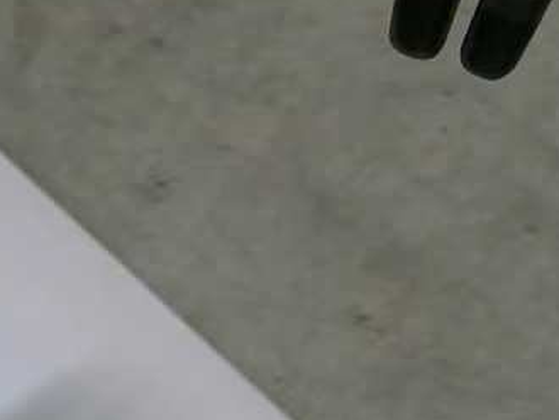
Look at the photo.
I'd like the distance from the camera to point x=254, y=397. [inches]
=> The camera is 22.0 inches from point x=254, y=397.
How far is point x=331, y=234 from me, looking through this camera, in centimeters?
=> The camera is 54.6 centimeters from point x=331, y=234.
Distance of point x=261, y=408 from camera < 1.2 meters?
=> Yes.
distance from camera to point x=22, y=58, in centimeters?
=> I'd estimate 57.3 centimeters.
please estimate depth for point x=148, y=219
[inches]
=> Approximately 22.5 inches.
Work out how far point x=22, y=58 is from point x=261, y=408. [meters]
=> roughly 0.366 meters
